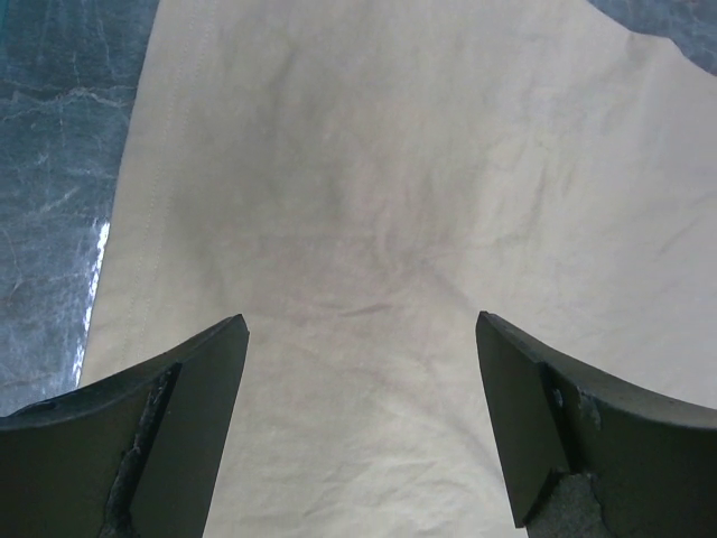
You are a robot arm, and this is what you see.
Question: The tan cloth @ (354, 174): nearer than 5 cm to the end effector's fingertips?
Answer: no

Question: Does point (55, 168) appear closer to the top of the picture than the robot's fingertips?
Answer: yes

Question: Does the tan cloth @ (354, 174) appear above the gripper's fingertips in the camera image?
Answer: yes

